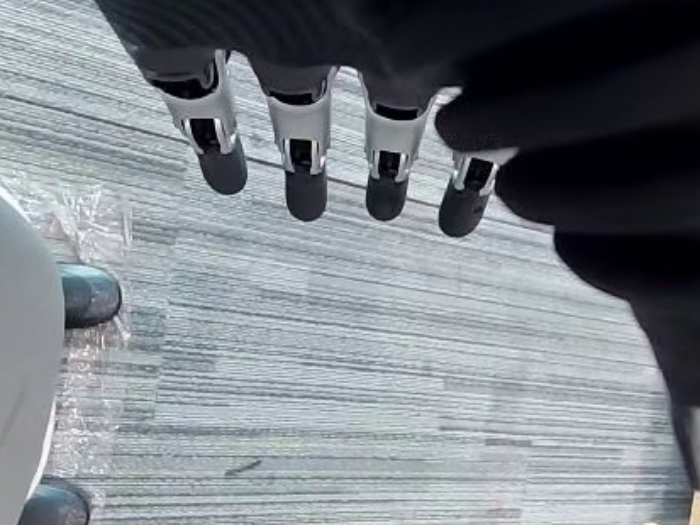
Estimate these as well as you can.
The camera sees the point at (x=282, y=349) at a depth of 623 millimeters.
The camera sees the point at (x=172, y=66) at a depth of 103 millimeters.
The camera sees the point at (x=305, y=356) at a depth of 633 millimeters.
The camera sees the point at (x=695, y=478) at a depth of 74 millimeters.
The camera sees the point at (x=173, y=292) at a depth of 587 millimeters.
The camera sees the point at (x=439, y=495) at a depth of 691 millimeters.
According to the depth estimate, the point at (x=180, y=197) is 592 millimeters from the camera.
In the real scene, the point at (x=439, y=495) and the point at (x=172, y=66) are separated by 707 millimeters, point to point.
